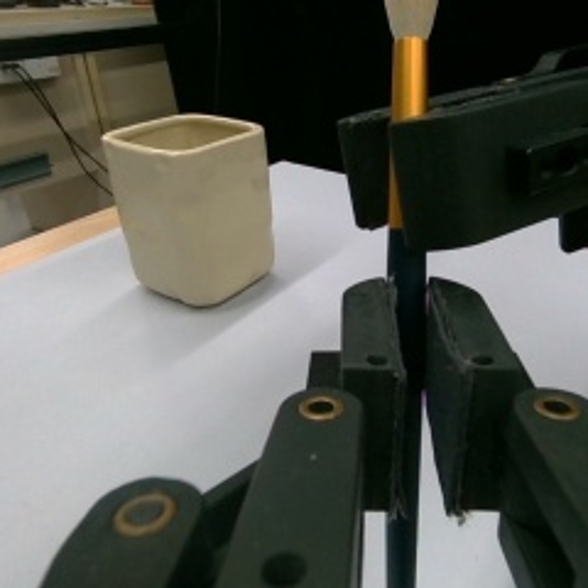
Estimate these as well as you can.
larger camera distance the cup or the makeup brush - The cup
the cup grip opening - 9.7 cm
